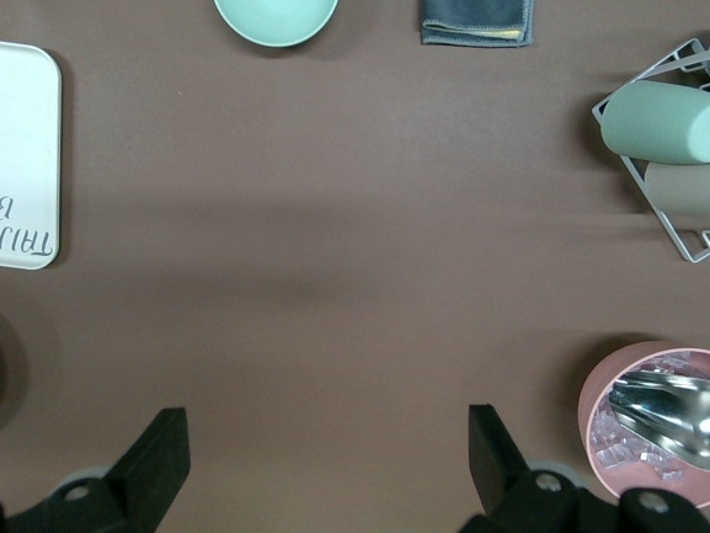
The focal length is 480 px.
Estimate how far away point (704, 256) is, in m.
0.568
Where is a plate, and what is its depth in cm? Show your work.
Pixel: (11, 80)
Endpoints: (12, 43), (12, 266)
Apparent span = 266 - 43 = 223 px
Actual span ≈ 26.6 cm
Depth = focal length · actual span / apparent span = 480 · 26.6 / 223 = 57.3 cm
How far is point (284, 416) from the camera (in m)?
0.622
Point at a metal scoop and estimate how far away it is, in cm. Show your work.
Pixel: (698, 419)
Endpoints: (676, 454), (688, 376)
Apparent span = √((688 - 676)² + (454 - 376)²) = 79 px
Actual span ≈ 9.0 cm
Depth = focal length · actual span / apparent span = 480 · 9.0 / 79 = 54.7 cm
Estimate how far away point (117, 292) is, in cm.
59.9
